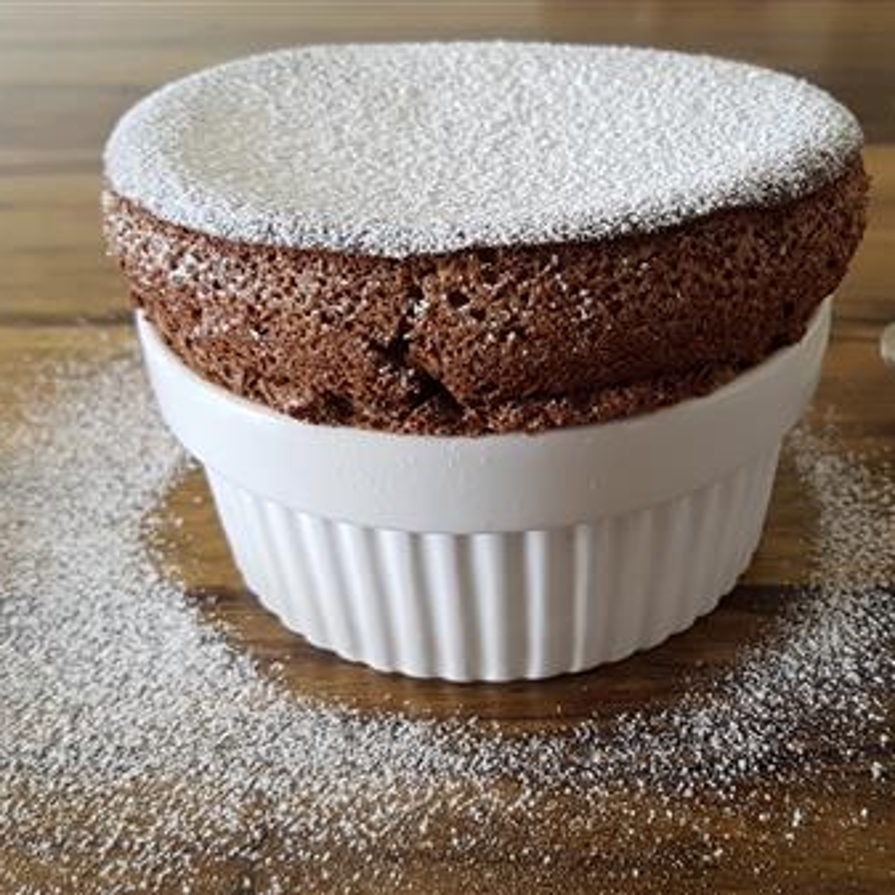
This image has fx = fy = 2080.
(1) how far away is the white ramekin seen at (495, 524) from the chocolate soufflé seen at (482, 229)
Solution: around 3.7 cm
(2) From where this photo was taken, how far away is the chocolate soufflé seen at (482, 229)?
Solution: around 22.8 cm
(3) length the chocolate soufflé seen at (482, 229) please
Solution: around 8.7 cm
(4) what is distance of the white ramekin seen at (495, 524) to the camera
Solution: around 24.4 cm
